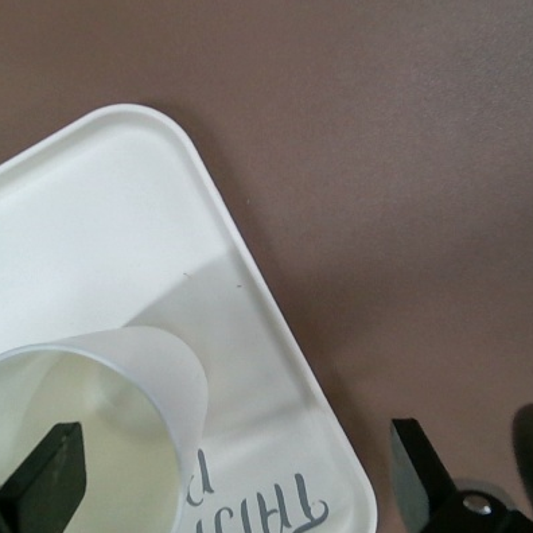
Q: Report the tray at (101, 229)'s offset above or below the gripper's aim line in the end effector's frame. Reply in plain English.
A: In the tool frame, the vertical correction needed to align with the tray at (101, 229) is 2.2 inches up.
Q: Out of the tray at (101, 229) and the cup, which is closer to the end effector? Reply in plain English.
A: Looking at the tray and the cup, the one closer to the robot's fingers is the cup.
